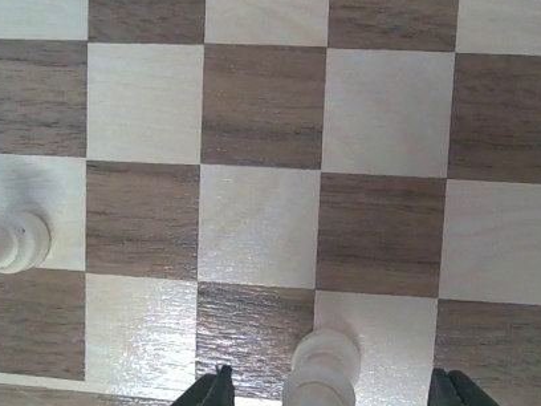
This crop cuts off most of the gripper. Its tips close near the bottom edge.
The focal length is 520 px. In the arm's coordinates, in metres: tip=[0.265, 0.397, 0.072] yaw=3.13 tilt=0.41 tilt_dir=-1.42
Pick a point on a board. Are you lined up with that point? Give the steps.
Board: pixel (389, 113)
Going straight down, the gripper lands at: (337, 365)
Error right in the image: about 0.012 m
Error up in the image: about 0.057 m
Image right, in the arm's axes = (cos(yaw), sin(yaw)) = (cos(3.13), sin(3.13)) = (-1.000, 0.012)
Image up, in the arm's axes = (-sin(yaw), cos(yaw)) = (-0.012, -1.000)
Move = error right * image right + error up * image up = 0.012 * (-1.000, 0.012) + 0.057 * (-0.012, -1.000) = (-0.013, -0.057) m
New position = tip + move = (0.265, 0.397) + (-0.013, -0.057) = (0.252, 0.340) m
Distance to move = sqrt((-0.013)^2 + (-0.057)^2) = 0.058 m
Lined up (within 0.02 m)? 0.058 >= 0.02, so no
